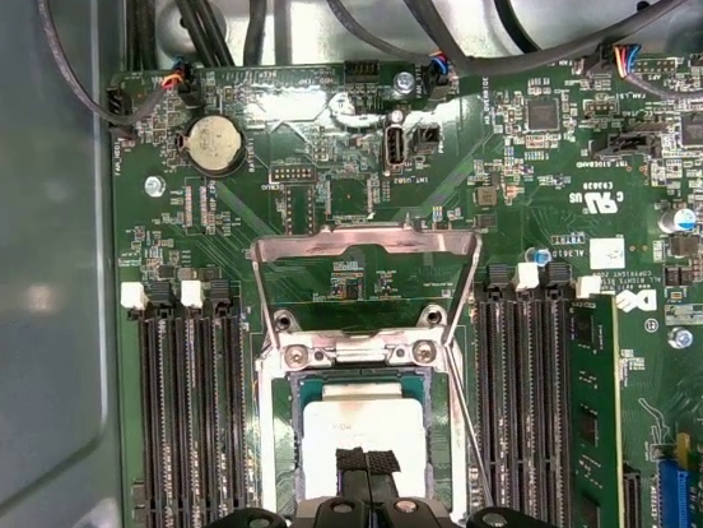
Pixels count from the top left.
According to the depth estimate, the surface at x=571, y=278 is 19 cm from the camera.
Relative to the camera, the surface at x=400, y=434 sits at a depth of 18 cm.
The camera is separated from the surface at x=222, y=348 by 18 cm.
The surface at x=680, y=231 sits 19 cm from the camera.
